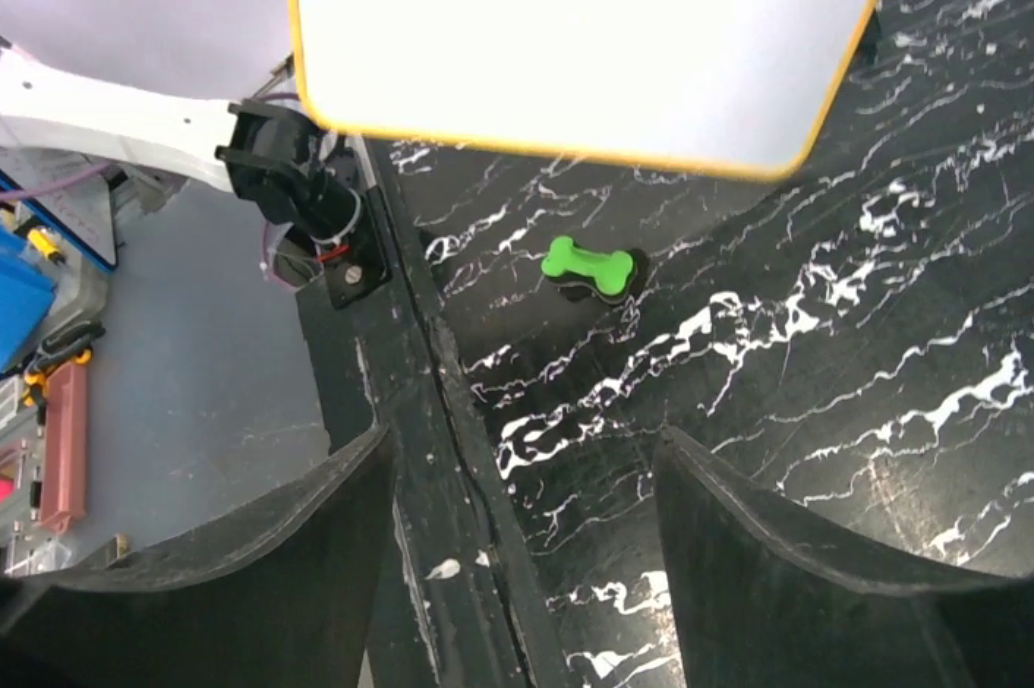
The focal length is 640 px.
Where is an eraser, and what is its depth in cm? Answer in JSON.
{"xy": [592, 267], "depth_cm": 48.5}
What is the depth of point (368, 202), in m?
0.663
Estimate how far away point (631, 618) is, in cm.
40.6
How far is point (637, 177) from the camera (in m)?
0.524
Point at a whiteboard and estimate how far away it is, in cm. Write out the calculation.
Position in the image: (568, 66)
Endpoints: (299, 90), (837, 90)
Span in the image = 837 - 299 = 538 px
Real span ≈ 34.4 cm
Distance = focal length * real span / span in the image = 640 * 34.4 / 538 = 40.9 cm
